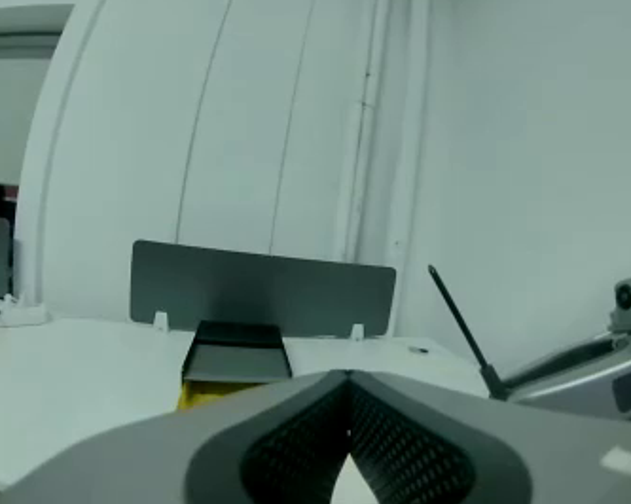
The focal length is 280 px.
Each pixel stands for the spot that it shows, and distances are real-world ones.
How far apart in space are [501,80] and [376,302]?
3.133ft

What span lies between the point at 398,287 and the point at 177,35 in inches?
47.15

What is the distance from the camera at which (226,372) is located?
526mm

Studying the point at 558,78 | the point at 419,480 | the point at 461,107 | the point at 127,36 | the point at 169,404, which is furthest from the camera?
the point at 461,107

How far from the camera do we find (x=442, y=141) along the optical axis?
1.082 metres

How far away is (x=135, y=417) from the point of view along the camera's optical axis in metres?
0.418

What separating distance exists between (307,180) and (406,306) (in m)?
0.611

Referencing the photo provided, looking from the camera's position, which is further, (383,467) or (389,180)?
(389,180)

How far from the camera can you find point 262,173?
0.932 m

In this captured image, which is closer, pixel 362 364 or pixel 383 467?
pixel 383 467

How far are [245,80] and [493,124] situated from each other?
91.1 centimetres

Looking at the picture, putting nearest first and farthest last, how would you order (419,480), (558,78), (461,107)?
(419,480), (558,78), (461,107)

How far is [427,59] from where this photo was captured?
98.0 cm

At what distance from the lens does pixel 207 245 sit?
0.912 metres

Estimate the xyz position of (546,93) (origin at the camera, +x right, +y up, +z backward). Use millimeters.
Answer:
(727, 498, -655)

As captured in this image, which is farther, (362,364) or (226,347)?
(362,364)

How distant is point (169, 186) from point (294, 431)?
3.107 ft

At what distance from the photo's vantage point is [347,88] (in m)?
0.972

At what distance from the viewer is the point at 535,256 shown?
2.280 feet

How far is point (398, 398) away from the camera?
83 millimetres

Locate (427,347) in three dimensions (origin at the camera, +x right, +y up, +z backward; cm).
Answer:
(38.2, -34.0, -92.9)

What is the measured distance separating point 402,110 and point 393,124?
81 millimetres

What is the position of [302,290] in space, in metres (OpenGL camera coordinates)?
(-0.041, -0.119, -0.872)
